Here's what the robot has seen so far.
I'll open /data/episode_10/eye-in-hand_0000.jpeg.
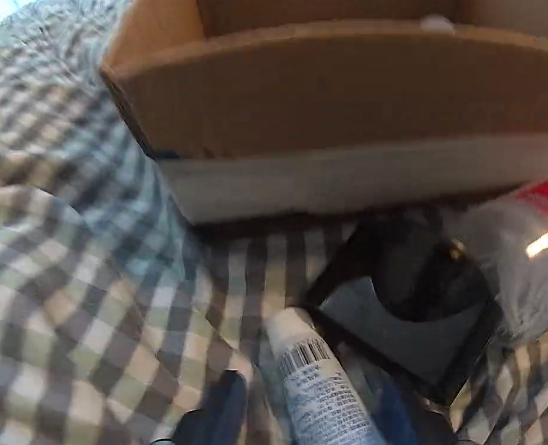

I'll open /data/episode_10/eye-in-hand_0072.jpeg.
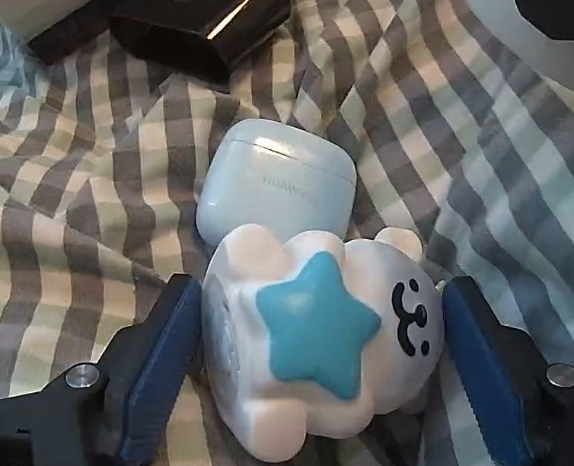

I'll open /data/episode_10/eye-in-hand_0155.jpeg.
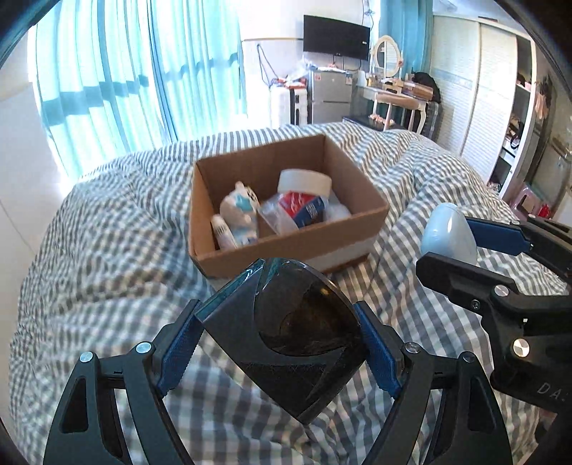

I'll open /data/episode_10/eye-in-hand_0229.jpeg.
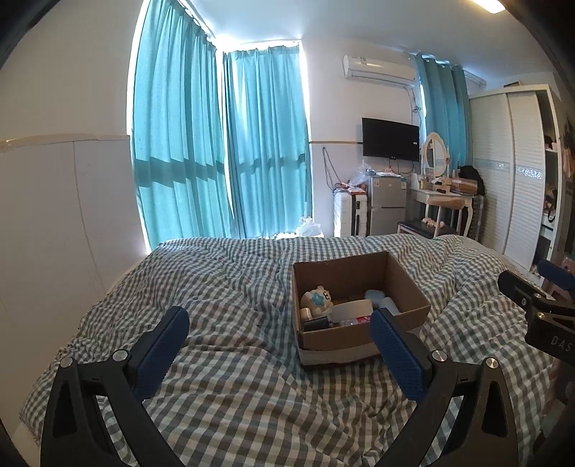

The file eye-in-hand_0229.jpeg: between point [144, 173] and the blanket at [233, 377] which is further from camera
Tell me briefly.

Looks like point [144, 173].

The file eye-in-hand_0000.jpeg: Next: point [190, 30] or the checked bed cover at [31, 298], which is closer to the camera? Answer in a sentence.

I'd say the checked bed cover at [31, 298].

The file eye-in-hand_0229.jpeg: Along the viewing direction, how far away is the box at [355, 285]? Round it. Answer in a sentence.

I'd say 47 cm.

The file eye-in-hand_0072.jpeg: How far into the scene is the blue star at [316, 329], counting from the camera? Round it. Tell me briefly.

Roughly 9 cm.

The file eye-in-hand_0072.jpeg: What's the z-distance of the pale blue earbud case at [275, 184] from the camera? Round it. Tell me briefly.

Roughly 15 cm.

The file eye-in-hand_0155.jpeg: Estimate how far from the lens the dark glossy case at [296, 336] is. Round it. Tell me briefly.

Around 8 cm.

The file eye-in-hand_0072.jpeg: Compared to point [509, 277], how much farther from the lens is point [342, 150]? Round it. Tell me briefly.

5 cm, approximately.

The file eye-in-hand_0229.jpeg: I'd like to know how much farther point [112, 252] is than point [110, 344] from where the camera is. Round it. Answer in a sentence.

The gap is 32 cm.

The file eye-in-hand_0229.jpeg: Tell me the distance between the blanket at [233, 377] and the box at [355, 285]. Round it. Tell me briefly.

Estimated: 34 cm.

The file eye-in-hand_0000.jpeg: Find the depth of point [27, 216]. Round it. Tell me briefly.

Estimated at 13 cm.

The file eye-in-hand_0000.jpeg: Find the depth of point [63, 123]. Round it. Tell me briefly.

19 cm.

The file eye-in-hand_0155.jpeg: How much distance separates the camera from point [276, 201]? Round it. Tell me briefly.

Approximately 29 cm.

